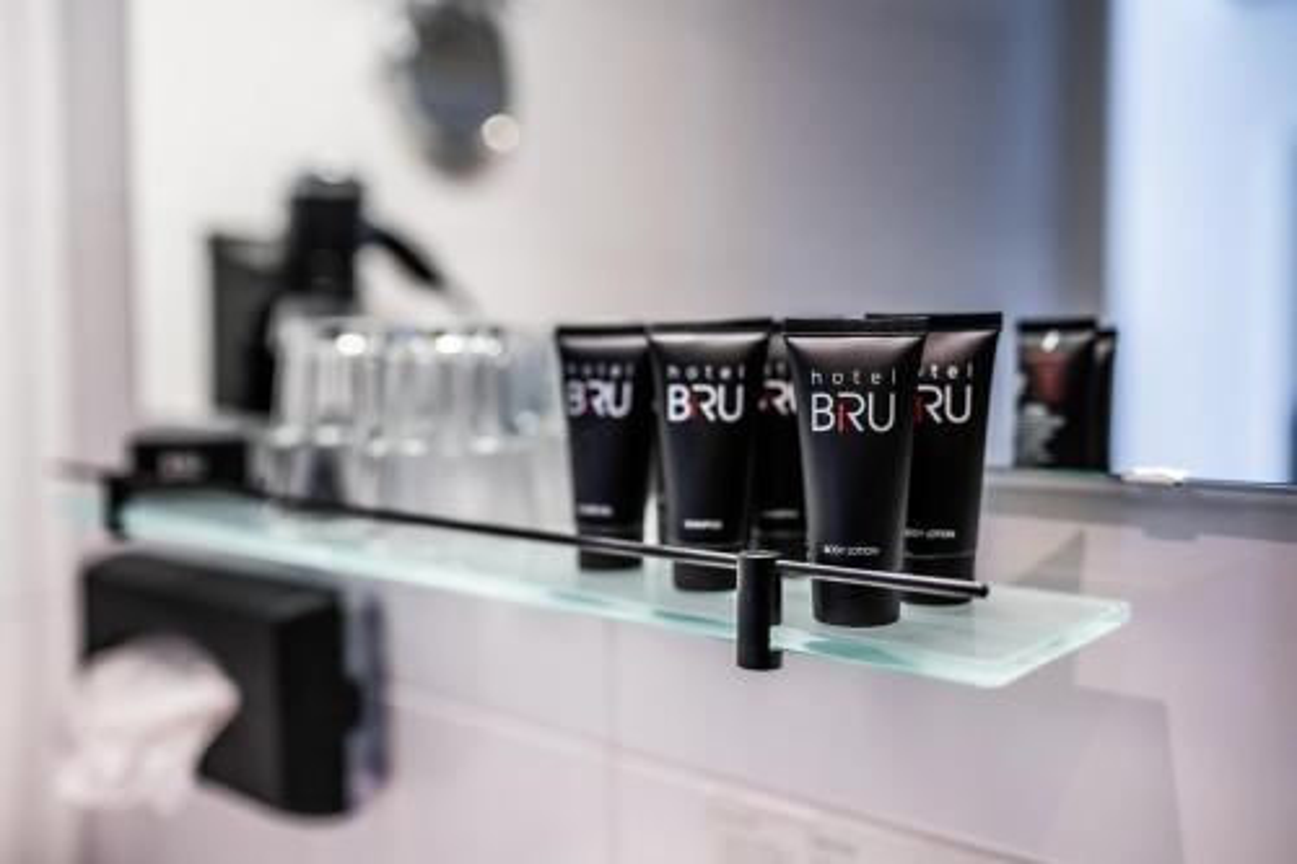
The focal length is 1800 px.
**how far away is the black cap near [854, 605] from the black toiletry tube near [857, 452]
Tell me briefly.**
Just about 5.9 centimeters.

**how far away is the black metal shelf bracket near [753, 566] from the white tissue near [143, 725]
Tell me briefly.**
Just about 47.7 centimeters.

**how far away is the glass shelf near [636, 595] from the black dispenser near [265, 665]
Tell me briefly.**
Just about 30.7 centimeters.

